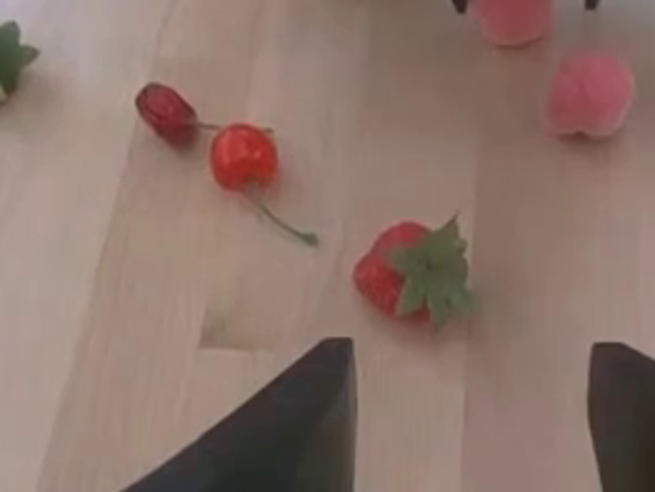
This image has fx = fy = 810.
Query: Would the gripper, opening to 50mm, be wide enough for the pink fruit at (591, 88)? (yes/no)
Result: yes
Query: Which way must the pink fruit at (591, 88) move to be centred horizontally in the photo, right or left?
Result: left
